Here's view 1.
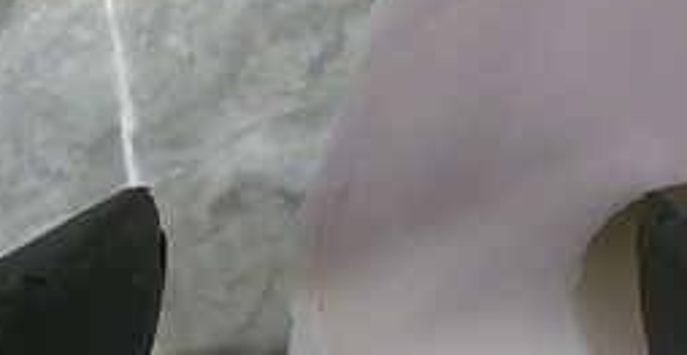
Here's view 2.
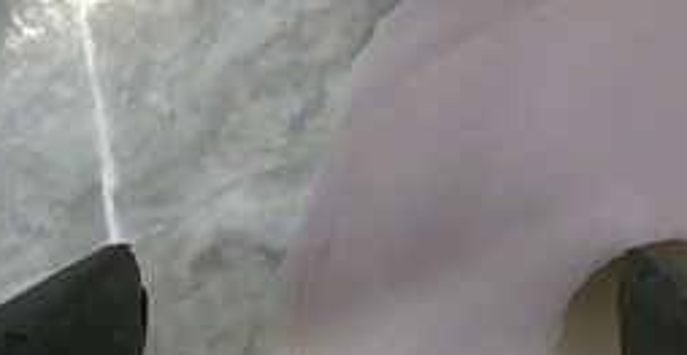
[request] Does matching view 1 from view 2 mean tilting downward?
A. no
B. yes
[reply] B.
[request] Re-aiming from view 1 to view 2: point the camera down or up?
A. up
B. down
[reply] A.
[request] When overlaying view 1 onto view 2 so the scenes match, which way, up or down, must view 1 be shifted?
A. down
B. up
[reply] A.
